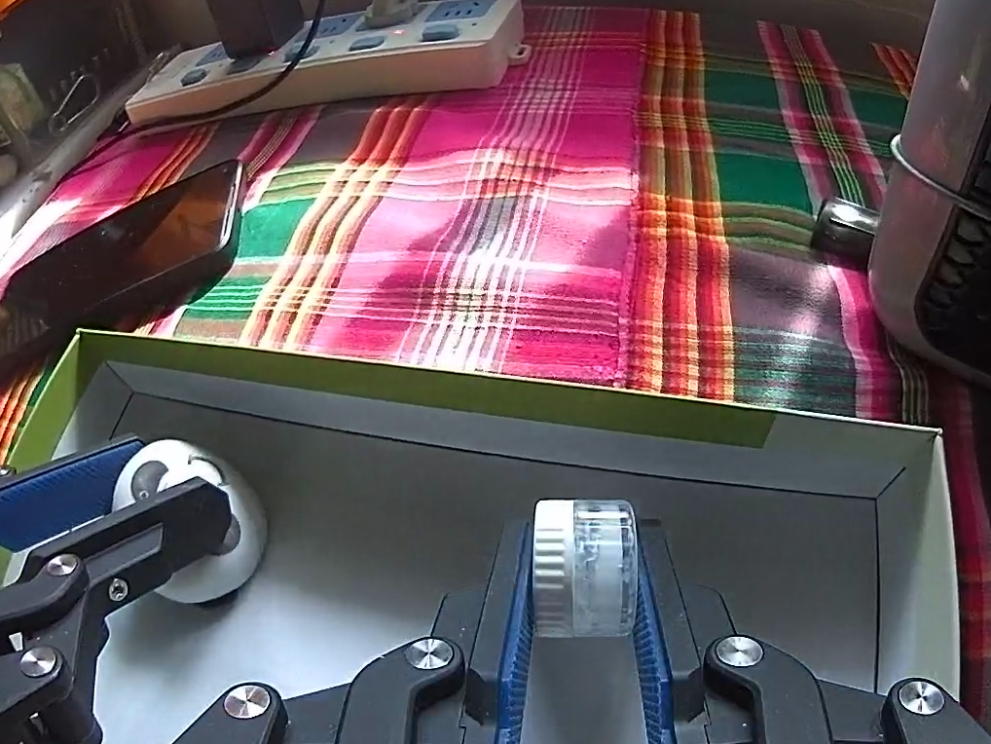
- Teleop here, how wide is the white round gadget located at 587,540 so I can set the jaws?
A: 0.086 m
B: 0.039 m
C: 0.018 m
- C
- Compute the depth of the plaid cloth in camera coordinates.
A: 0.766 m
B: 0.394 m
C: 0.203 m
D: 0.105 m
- C
